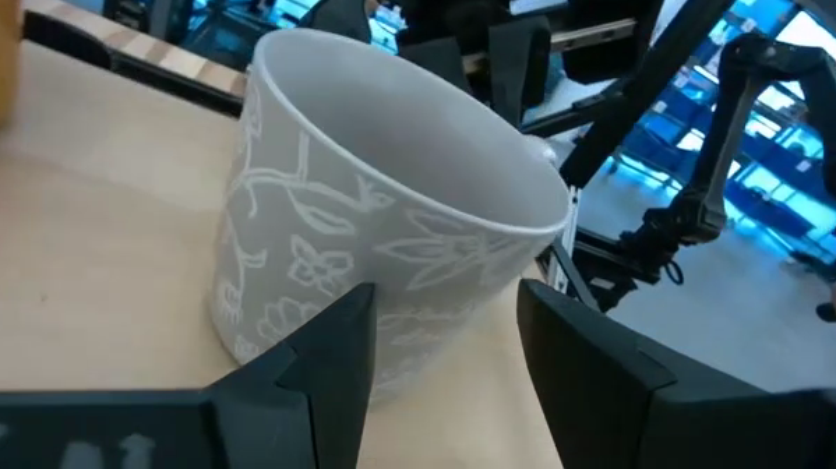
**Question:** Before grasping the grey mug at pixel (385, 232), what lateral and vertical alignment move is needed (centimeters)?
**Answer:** In its own frame, the gripper should go toward the grey mug at pixel (385, 232) by 1.4 cm to the left and 1.8 cm up.

